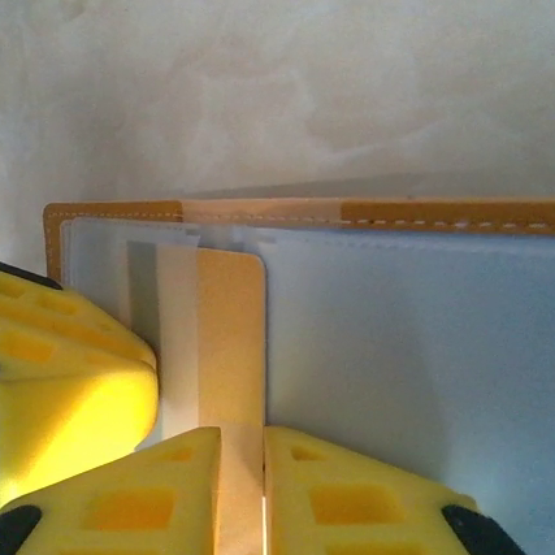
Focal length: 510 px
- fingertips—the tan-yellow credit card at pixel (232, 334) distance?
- 2 cm.
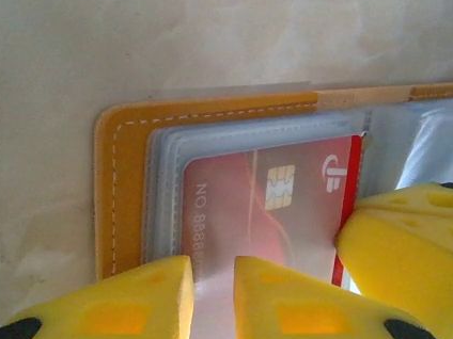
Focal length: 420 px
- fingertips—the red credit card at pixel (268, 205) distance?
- 2 cm.
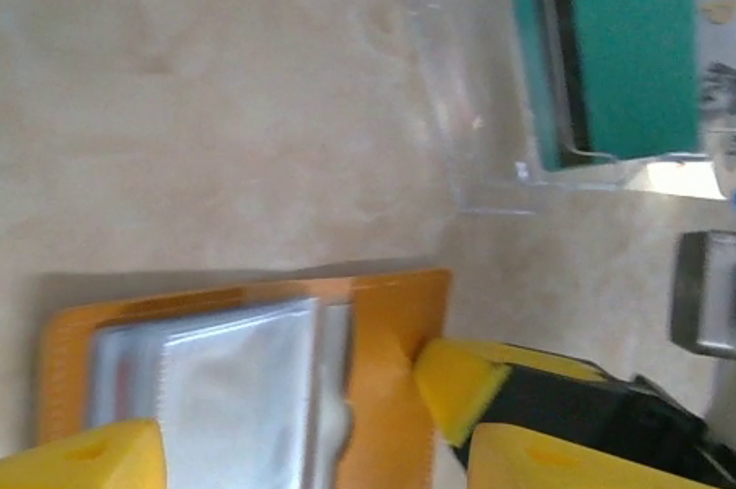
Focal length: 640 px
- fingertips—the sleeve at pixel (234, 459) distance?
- 9 cm.
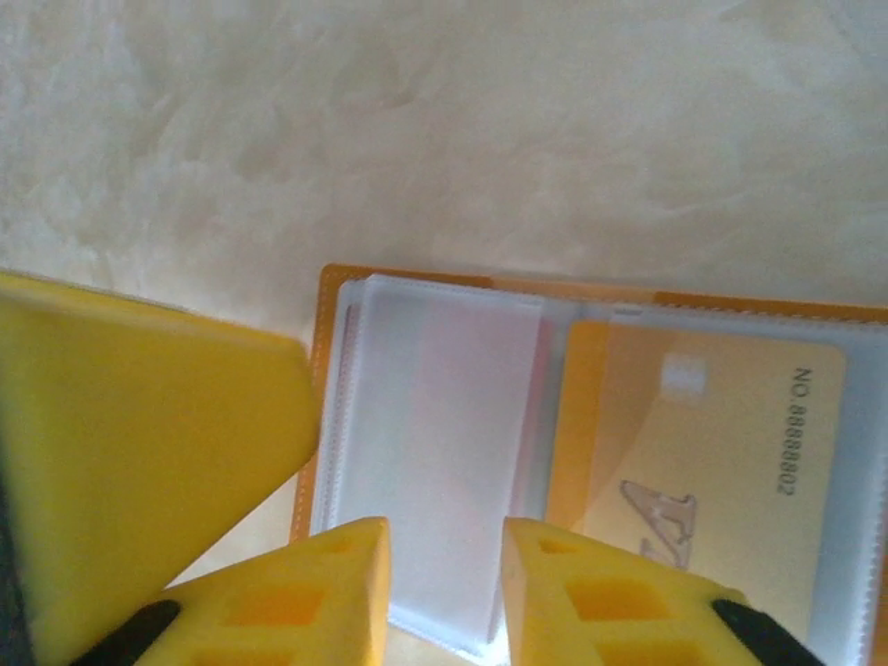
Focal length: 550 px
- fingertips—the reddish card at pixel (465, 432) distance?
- 5 cm.
